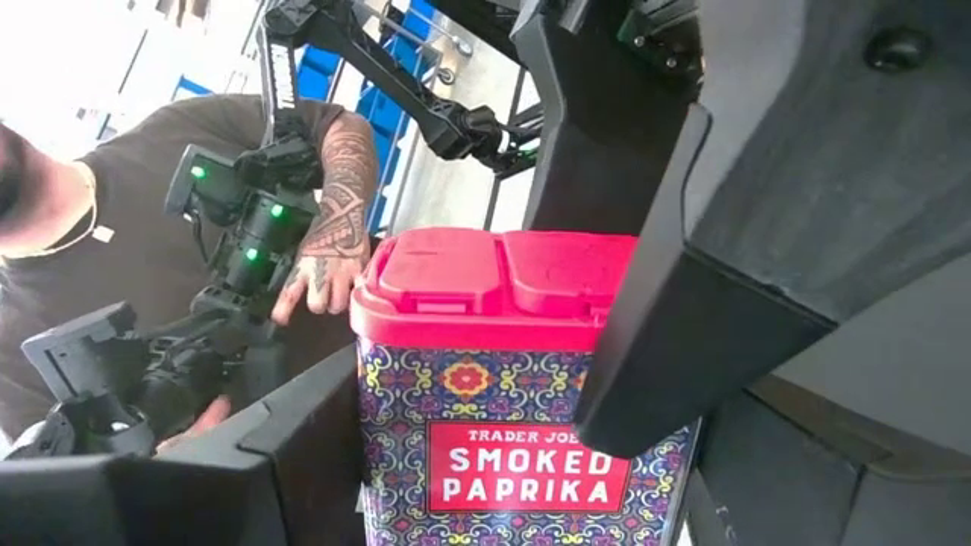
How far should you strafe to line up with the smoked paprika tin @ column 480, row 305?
left: 1.2 cm
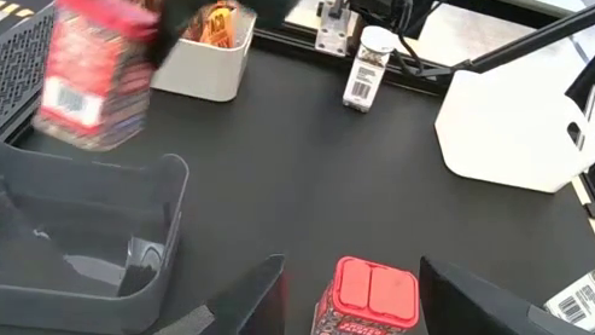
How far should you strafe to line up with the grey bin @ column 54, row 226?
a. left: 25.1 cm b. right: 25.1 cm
a
